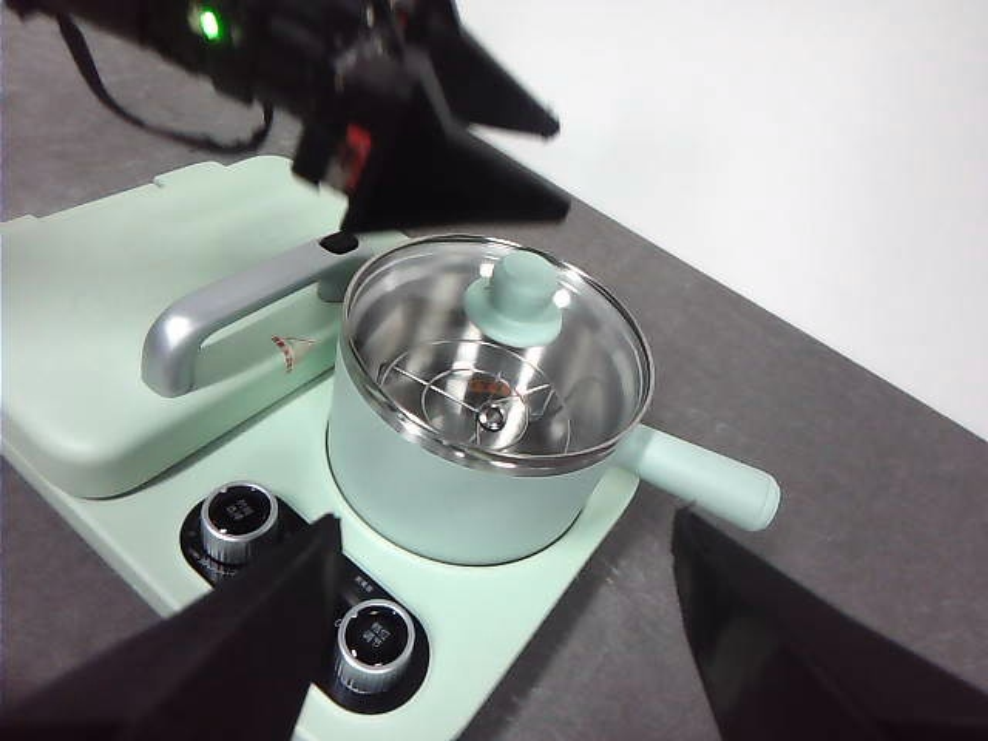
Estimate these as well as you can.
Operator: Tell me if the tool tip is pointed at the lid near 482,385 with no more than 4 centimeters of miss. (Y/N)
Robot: N.
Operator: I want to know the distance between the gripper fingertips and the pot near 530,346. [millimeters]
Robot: I estimate 202 millimeters.
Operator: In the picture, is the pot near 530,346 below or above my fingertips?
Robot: In the picture, the pot near 530,346 is above the fingertips.
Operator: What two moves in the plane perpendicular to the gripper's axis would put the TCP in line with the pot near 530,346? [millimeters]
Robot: Move 11 millimeters right and 34 millimeters down.
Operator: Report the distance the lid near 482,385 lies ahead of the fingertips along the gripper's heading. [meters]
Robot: The lid near 482,385: 0.26 meters.
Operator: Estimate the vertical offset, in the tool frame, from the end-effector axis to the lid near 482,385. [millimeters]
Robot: It's 80 millimeters down.
